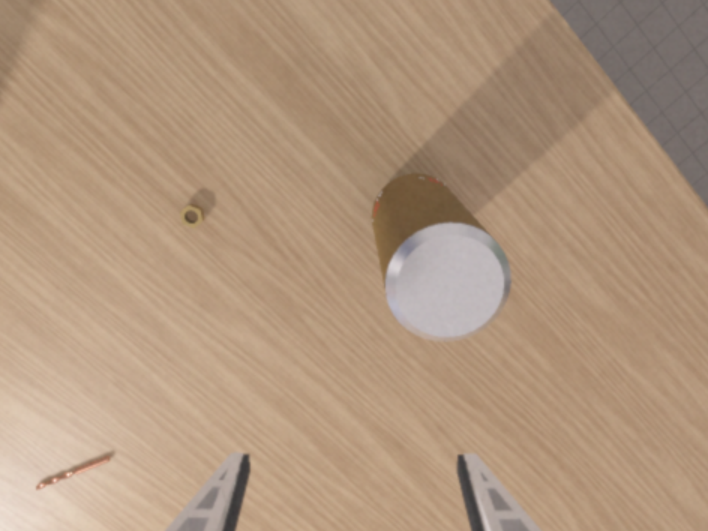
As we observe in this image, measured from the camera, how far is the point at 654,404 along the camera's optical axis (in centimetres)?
42.2

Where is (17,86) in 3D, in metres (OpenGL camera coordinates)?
(-0.195, 0.104, -0.350)

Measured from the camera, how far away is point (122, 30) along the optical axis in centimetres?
34.2

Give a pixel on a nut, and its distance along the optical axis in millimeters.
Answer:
(188, 221), 372 millimeters

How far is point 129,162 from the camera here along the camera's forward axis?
36.4cm

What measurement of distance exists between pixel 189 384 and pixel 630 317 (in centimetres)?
30.1

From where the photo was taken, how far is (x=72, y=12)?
33.9cm

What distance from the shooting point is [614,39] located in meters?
1.059

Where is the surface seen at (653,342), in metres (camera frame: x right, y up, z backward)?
(0.202, -0.053, -0.407)

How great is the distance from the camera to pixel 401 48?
34.7cm

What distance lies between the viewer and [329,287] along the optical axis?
0.391 meters

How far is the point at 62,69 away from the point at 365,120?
0.177 metres

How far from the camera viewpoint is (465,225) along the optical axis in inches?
9.66

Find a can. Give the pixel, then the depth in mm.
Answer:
(437, 260), 246 mm
